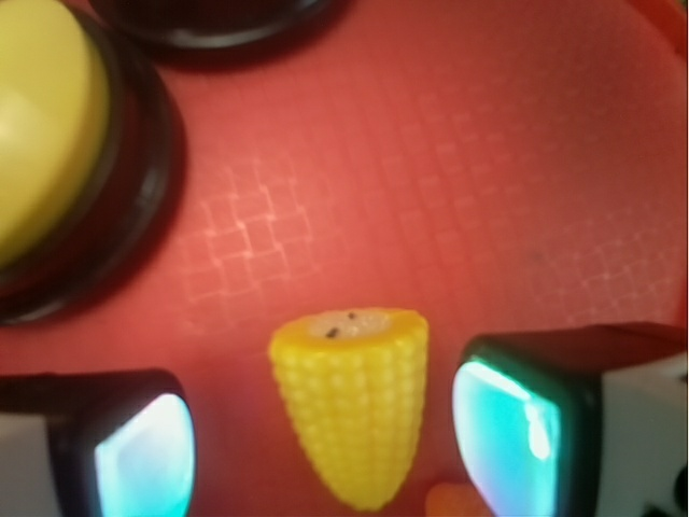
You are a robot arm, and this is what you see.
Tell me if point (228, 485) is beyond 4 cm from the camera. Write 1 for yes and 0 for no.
1
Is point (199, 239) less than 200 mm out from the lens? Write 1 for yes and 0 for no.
1
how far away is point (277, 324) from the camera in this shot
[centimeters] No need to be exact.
Approx. 9 cm
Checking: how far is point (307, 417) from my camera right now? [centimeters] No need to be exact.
Approx. 7 cm
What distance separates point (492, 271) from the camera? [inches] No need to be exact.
Approx. 4 in
